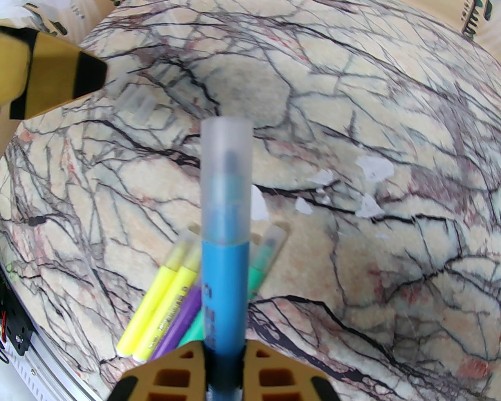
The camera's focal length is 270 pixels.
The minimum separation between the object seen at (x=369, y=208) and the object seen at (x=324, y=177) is 1 inch.
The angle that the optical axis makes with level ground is 70 degrees.
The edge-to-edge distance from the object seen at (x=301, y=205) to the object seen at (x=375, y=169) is 2 inches.
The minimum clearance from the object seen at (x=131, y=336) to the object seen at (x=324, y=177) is 4 inches.
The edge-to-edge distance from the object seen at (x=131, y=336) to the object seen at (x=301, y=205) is 3 inches.
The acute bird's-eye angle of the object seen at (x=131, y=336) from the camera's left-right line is 61 degrees.
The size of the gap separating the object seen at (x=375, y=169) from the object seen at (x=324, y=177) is 1 inch.
